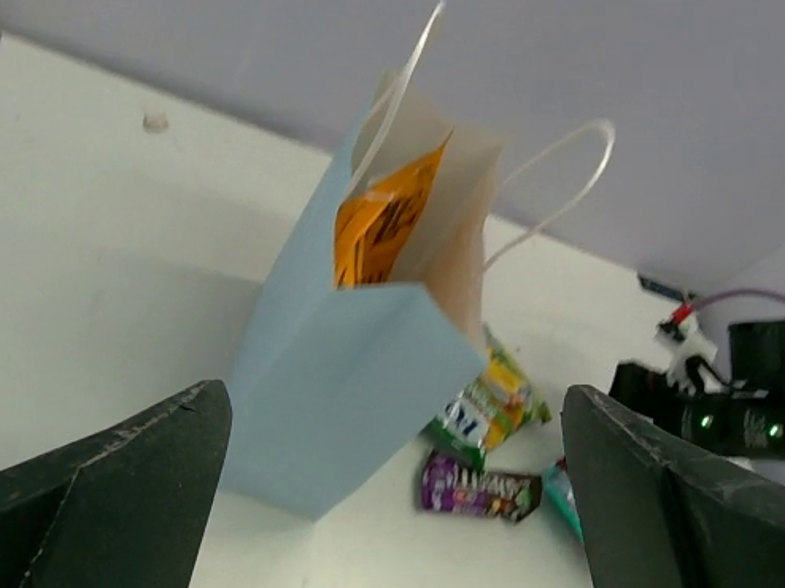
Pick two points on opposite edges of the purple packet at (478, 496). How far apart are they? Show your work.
Physical size ≈ 4.3 cm
Endpoints: (474, 516), (485, 471)
Size in the image = √((485 - 474)² + (516 - 471)²) = 46 px
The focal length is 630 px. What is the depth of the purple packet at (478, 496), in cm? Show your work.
Distance = focal length × physical size / size in the image = 630 × 4.3 / 46 = 58.9 cm
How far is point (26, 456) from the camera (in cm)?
43.1
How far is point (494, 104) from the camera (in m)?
0.726
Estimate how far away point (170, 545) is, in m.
0.117
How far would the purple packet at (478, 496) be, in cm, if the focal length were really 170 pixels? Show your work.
Distance = focal length × physical size / size in the image = 170 × 4.3 / 46 = 15.9 cm
